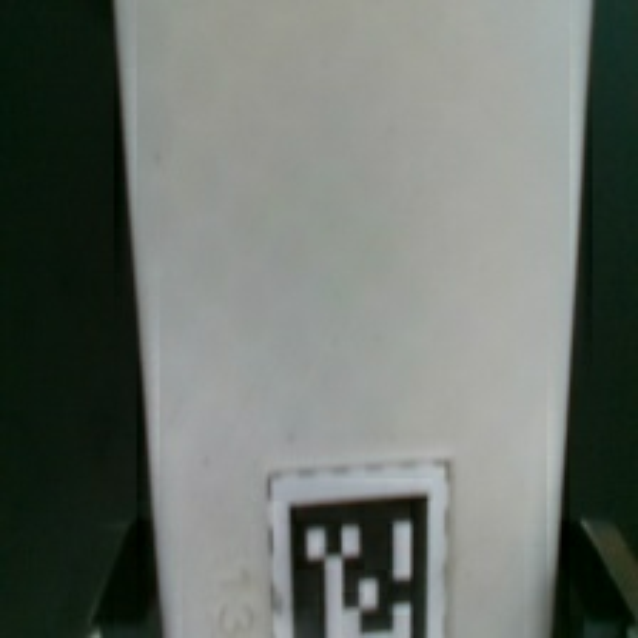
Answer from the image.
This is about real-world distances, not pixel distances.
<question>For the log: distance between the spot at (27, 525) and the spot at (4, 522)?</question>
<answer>1.0 centimeters</answer>
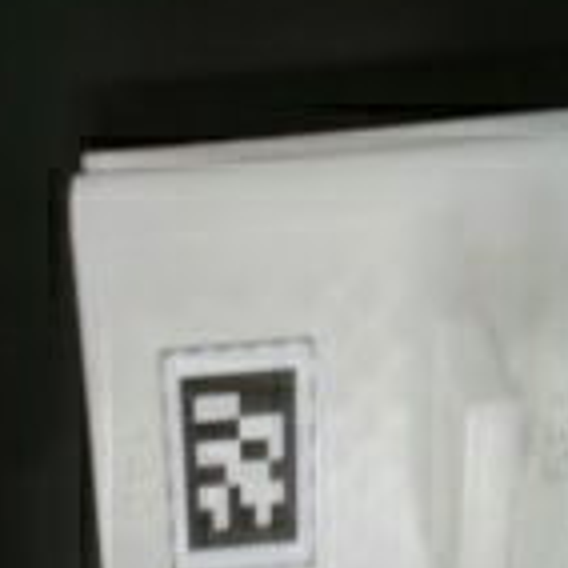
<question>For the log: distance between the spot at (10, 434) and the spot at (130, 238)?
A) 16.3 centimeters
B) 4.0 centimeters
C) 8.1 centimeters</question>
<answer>B</answer>
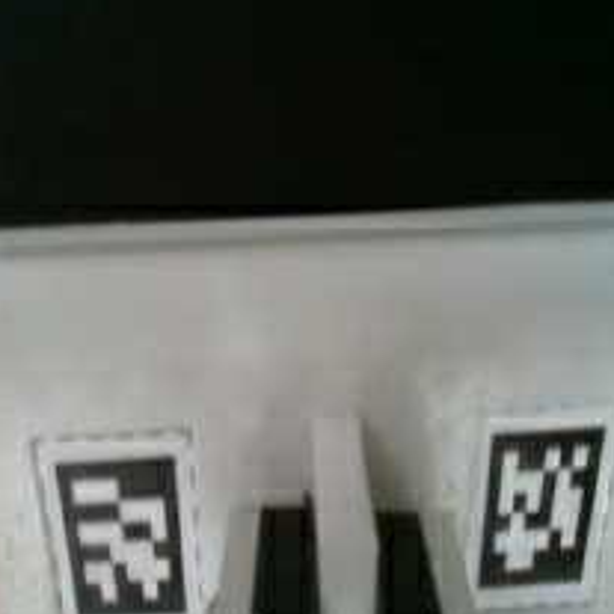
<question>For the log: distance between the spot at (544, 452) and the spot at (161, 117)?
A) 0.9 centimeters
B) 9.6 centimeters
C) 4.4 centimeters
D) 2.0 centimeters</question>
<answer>B</answer>
